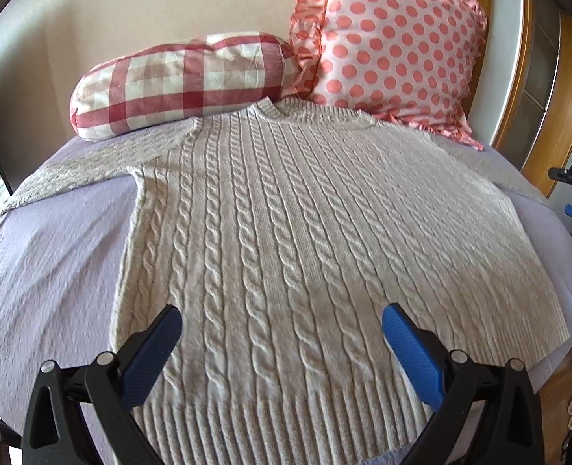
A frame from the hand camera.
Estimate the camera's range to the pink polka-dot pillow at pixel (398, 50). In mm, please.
328 mm

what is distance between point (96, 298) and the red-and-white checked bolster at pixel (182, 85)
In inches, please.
13.1 in

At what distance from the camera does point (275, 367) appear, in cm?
11.3 cm

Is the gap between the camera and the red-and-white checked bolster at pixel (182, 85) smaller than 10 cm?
no

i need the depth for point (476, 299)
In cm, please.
14.5 cm

